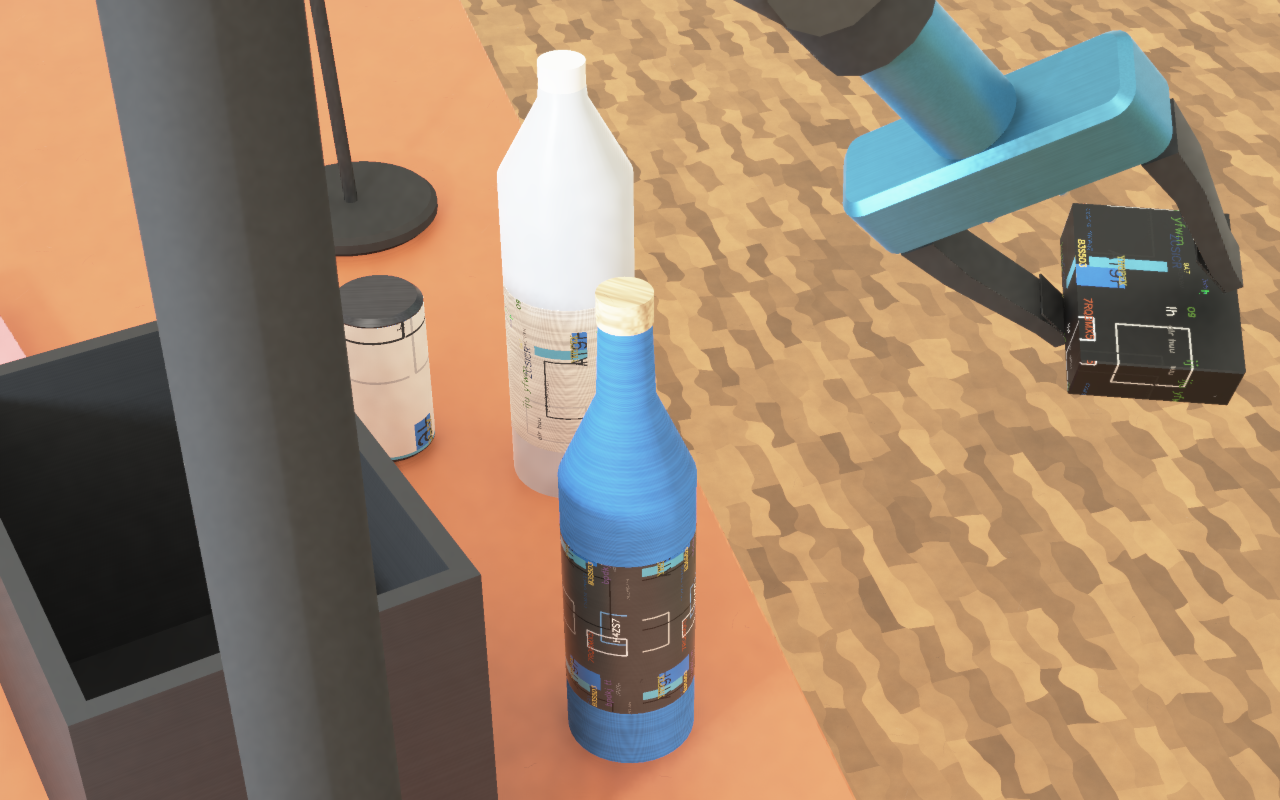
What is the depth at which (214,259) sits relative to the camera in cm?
51.8

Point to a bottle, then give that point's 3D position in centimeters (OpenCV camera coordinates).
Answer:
[628, 548], at (-0.6, 8.0, 99.2)

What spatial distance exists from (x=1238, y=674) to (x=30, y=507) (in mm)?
1855

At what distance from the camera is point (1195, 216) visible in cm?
78.4

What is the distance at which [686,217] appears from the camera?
3.524 meters

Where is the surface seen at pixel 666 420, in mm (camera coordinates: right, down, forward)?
(14, 11, 984)

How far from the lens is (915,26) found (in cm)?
69.0

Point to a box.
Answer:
[1145, 310]

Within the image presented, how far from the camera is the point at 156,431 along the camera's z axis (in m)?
1.101

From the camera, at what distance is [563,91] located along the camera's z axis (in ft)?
3.751

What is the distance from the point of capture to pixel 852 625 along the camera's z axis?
2582mm

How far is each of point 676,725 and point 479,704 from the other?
0.608ft

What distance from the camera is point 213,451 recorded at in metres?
0.559

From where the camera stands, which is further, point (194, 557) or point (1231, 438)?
point (1231, 438)

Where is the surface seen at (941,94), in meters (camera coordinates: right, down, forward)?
(0.117, -0.119, 0.721)

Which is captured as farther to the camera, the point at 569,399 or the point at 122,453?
the point at 569,399

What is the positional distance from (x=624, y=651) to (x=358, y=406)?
1.151ft

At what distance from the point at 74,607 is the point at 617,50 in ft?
10.359

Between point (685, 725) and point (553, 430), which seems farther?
point (553, 430)
